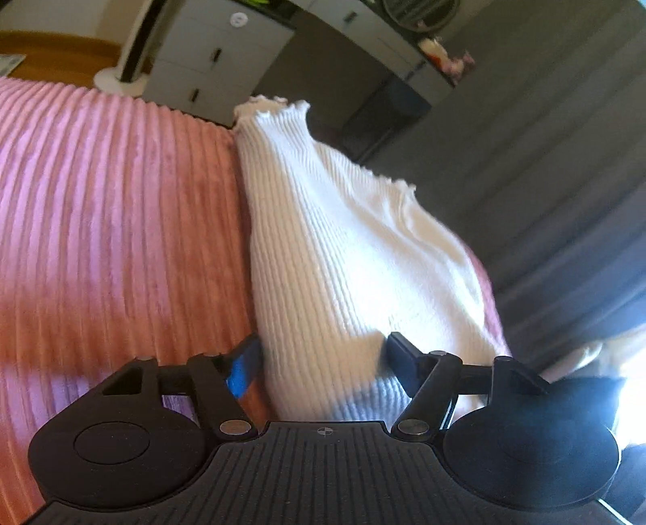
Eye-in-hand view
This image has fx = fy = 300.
- Is pixel x=233, y=193 located more distant from the camera compared to pixel x=380, y=15? Yes or no?
- no
- the depth at pixel x=348, y=293? I need it in inches.
- 5.4 inches
- Find how much deeper pixel x=312, y=61 is than pixel x=253, y=119 in this image. I need it in inches.
- 42.9 inches
- please estimate depth for pixel x=170, y=211
I need it in inches.
- 6.6 inches
- Range to pixel x=283, y=370? I need it in inches.
- 4.8 inches
- How far apart are pixel x=283, y=370 and pixel x=380, y=15 in real space, point to point? I need it in inches.
- 47.4 inches
